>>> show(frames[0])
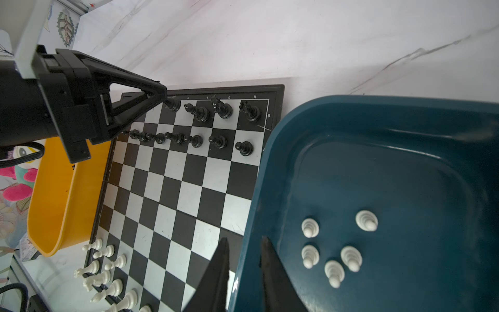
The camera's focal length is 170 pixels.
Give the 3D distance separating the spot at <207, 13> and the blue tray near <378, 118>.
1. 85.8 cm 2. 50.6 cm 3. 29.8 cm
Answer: 3
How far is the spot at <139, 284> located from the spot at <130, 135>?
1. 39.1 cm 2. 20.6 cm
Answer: 2
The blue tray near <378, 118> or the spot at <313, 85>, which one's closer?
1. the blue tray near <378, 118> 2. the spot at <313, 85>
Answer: 1
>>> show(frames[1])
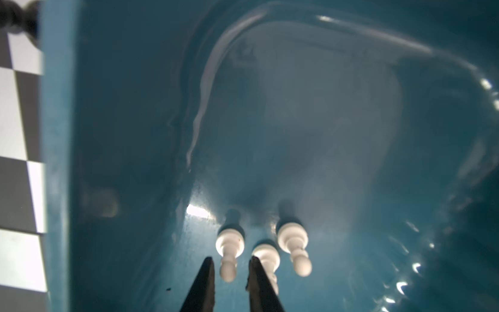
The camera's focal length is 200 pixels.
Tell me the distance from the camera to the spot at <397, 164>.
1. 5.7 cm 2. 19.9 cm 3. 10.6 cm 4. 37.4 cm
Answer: 3
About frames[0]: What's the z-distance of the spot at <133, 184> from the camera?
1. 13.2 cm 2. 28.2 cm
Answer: 2
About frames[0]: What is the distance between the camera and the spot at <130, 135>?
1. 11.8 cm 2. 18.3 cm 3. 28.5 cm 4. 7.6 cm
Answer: 3
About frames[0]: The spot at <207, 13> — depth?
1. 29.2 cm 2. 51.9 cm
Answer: 1
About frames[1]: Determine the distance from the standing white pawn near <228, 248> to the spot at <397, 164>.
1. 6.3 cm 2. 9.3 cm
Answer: 2
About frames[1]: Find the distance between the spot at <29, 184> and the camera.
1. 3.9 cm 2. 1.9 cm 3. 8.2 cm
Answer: 3
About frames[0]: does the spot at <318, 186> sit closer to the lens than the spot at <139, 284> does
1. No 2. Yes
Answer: 2
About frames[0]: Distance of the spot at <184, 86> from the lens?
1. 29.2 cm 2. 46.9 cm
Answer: 1
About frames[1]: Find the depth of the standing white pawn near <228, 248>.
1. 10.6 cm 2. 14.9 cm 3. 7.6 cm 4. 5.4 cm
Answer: 1
